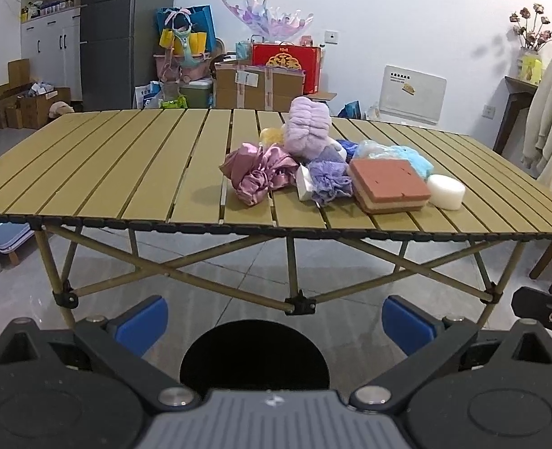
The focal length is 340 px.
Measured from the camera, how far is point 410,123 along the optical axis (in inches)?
82.23

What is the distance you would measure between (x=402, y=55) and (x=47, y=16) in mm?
3015

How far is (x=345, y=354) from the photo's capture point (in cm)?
78.8

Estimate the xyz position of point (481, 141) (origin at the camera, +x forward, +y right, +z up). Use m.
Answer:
(1.990, 1.437, 0.574)

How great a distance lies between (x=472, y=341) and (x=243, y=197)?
322 millimetres

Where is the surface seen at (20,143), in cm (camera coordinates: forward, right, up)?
(55.2, -54.5, 16.8)

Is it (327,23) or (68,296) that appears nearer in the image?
(68,296)

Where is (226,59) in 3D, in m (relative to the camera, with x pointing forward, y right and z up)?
(2.052, -0.332, 1.103)

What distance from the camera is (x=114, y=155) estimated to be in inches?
19.90

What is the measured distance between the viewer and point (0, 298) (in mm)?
767

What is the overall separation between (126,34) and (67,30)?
3.091ft

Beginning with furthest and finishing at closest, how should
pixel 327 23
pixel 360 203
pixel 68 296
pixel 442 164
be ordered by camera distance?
pixel 327 23
pixel 442 164
pixel 68 296
pixel 360 203

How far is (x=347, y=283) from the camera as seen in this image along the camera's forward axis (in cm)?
102.2

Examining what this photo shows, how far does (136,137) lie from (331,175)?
0.401 metres

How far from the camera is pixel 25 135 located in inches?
81.53

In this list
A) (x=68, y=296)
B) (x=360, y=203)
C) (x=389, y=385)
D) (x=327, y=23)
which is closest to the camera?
(x=389, y=385)

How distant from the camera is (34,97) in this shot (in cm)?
209.4

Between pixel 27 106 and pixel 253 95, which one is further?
pixel 27 106

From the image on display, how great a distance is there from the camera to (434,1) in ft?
5.411

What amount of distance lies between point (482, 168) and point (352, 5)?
178.3 cm

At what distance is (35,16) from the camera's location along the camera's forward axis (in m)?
2.141

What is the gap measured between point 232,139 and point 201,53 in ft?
5.820

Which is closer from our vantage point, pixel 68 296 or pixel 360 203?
pixel 360 203
